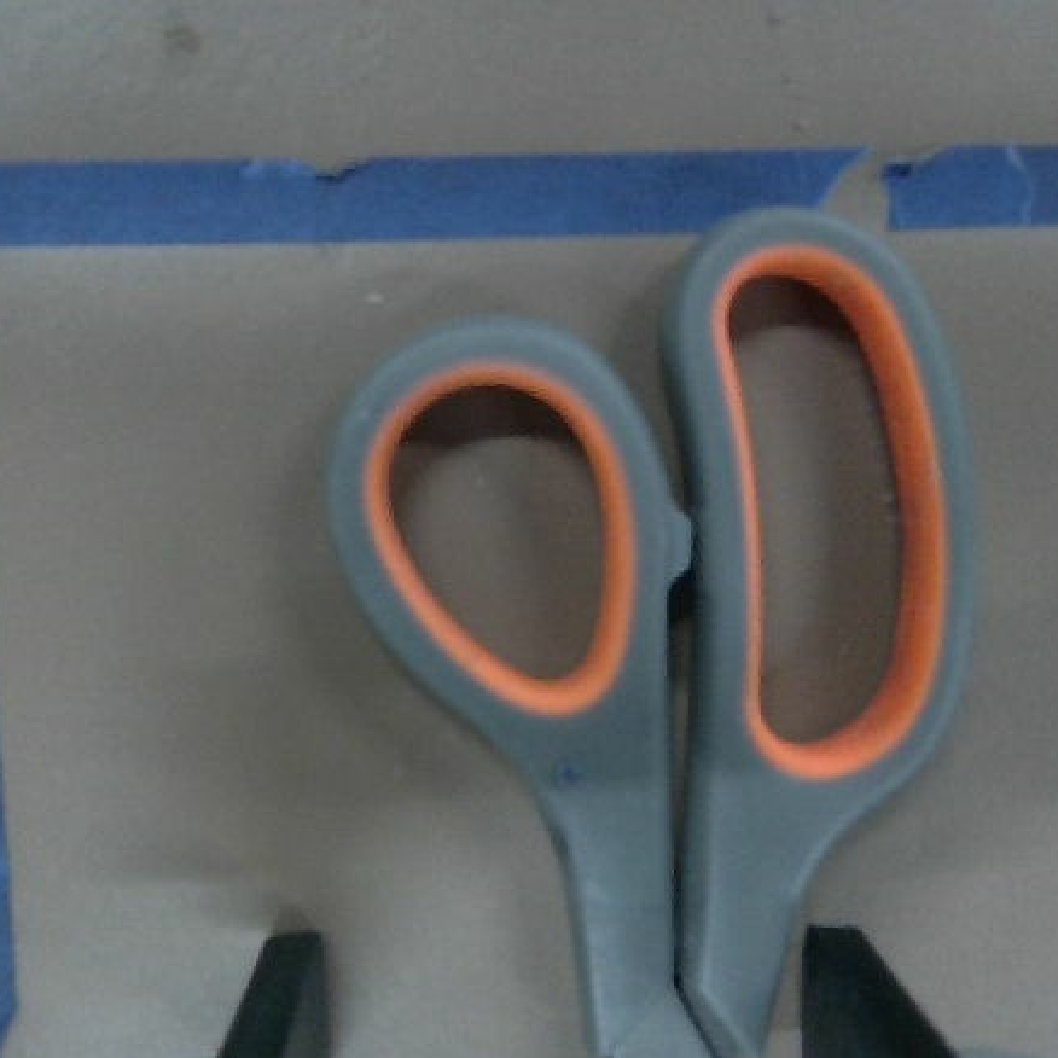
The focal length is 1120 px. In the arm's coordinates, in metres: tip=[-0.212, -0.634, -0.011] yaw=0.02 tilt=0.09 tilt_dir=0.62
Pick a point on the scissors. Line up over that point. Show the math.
Scissors: at (682, 916)
Spot straight below the gripper: (558, 984)
Gap right in the image ~ 0.014 m
Gap up in the image ~ 0.014 m
Image right, in the arm's axes = (cos(yaw), sin(yaw)) = (cos(0.02), sin(0.02)) = (1.000, 0.020)
Image up, in the arm's axes = (-sin(yaw), cos(yaw)) = (-0.020, 1.000)
Move = gap right * image right + gap up * image up = 0.014 * (1.000, 0.020) + 0.014 * (-0.020, 1.000) = (0.014, 0.014) m
Goal = tip + move = (-0.212, -0.634) + (0.014, 0.014) = (-0.198, -0.620) m
Length of the move = sqrt(0.014**2 + 0.014**2) = 0.01980 m
Lined up to begin with (within 0.02 m)? 0.01980 < 0.02, so yes
